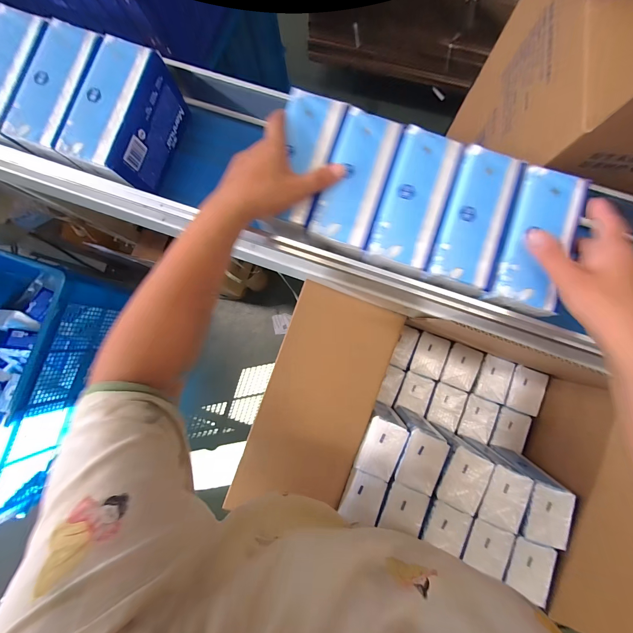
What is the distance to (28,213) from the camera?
38.45 inches

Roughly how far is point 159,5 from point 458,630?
1128 millimetres

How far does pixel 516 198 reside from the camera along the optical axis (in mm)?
292

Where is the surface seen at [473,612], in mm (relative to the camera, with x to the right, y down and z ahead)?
(104, 196, 192)

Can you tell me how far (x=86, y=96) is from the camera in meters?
0.311

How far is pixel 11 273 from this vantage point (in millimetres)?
1049

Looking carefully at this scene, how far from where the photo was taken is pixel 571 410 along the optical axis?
49.1 cm

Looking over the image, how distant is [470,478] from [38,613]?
0.501 meters

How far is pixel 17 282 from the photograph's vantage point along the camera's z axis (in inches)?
42.31

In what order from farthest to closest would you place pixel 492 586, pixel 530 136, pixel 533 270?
pixel 530 136 → pixel 533 270 → pixel 492 586

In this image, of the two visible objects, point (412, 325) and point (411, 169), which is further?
point (412, 325)

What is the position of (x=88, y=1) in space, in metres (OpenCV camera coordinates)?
(-0.518, -0.715, 0.659)

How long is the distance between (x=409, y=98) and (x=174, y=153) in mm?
1221

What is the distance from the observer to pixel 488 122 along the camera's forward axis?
0.532 m

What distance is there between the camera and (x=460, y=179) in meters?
0.291

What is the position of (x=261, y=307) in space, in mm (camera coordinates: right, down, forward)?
(-231, -39, 1216)

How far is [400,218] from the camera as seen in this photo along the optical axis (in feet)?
0.944

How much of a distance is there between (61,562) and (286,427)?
312mm

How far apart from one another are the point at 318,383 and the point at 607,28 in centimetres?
53.7

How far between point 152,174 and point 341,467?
49.6 cm

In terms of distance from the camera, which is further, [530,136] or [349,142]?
[530,136]

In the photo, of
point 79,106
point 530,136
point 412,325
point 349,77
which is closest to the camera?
point 79,106

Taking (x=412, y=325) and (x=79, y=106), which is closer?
(x=79, y=106)
